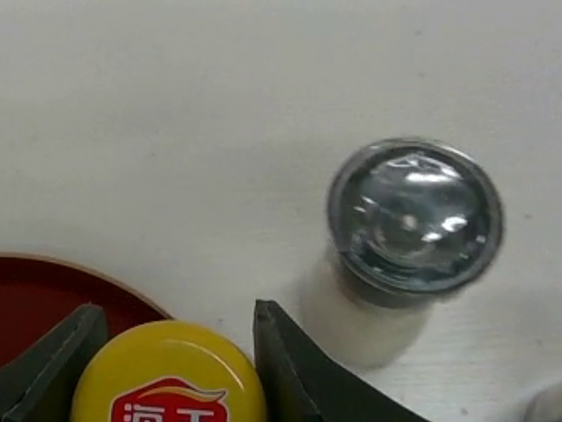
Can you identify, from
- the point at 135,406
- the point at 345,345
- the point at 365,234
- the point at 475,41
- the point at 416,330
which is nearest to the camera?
the point at 135,406

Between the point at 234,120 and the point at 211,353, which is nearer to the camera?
the point at 211,353

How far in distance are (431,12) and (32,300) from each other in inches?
12.21

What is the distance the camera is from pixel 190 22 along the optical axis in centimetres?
43.9

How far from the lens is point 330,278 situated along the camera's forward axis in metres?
0.317

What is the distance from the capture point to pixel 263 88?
1.377 feet

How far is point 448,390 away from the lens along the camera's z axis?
1.142 feet

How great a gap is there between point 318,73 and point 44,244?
20.0 centimetres

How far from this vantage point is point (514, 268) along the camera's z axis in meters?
0.377

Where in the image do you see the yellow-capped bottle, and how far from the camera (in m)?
(169, 419), 0.100 m

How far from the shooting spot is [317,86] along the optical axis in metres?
0.422

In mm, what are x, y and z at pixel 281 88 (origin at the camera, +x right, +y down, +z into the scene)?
(0, -77, 420)

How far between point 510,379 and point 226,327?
0.149 meters

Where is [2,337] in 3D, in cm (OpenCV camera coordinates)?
(-15.1, 6.9, 34.3)

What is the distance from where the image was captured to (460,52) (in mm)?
436

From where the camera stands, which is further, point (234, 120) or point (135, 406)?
point (234, 120)

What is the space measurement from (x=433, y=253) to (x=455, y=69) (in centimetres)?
22.5

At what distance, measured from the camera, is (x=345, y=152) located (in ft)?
1.324
